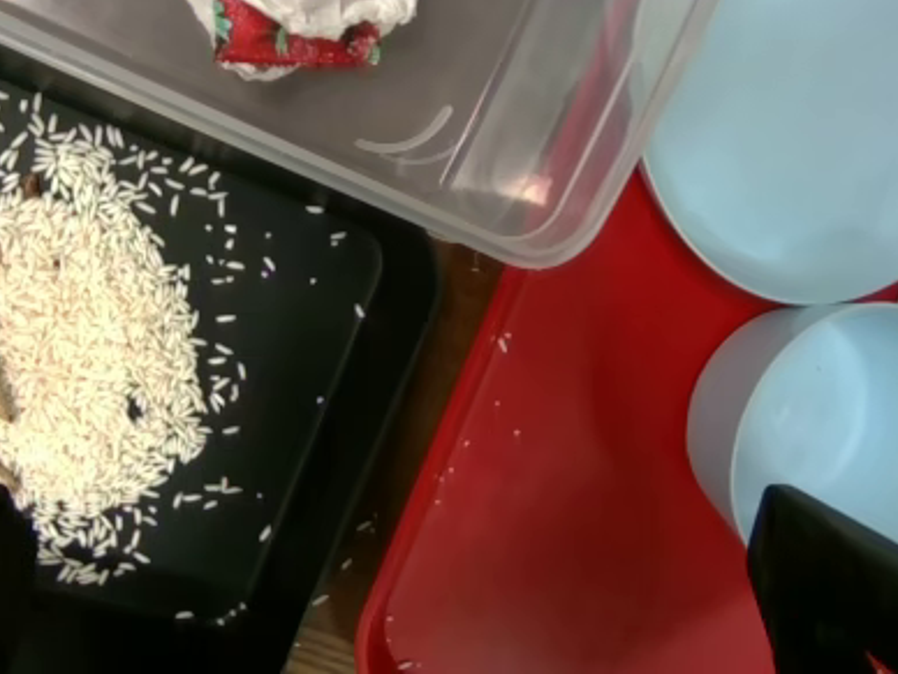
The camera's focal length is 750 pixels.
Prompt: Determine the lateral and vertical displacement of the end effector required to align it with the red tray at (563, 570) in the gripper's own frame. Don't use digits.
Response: right: three inches, then down: seven inches

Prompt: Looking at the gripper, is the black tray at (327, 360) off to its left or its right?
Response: left

